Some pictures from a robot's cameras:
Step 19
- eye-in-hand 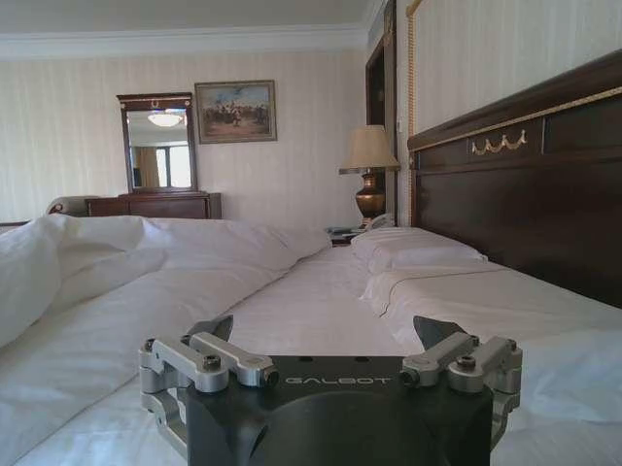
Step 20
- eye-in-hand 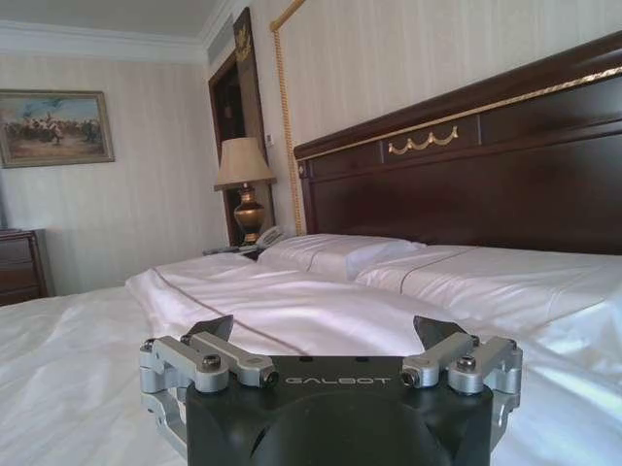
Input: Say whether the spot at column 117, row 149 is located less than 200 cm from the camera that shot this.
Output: no
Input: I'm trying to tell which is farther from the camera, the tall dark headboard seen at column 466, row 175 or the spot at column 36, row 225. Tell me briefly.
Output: the spot at column 36, row 225
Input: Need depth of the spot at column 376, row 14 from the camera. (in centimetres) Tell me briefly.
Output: Approximately 157.9 cm.
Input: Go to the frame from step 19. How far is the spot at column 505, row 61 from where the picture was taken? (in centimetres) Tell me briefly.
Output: 126.8 cm, roughly.
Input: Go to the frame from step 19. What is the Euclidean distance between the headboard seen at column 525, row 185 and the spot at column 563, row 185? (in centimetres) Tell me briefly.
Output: ~16.6 cm
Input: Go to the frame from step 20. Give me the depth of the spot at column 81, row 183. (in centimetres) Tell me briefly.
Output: Looks like 318.1 cm.
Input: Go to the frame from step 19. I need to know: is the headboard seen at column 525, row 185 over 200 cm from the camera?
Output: no
